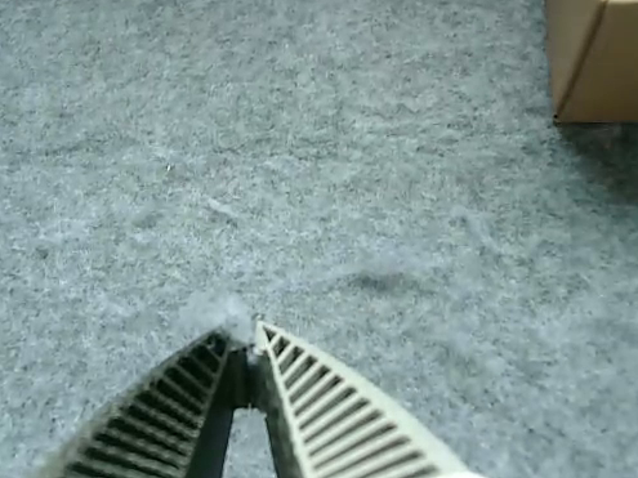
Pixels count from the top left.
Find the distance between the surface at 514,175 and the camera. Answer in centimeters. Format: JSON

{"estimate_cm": 18.5}

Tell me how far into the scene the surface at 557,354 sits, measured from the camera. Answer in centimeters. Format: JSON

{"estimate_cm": 16.2}

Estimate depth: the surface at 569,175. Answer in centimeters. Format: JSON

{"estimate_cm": 18.3}

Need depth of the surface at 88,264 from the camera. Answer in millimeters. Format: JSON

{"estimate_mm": 192}

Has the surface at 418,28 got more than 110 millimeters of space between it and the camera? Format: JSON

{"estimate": true}

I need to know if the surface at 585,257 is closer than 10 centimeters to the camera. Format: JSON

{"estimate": false}

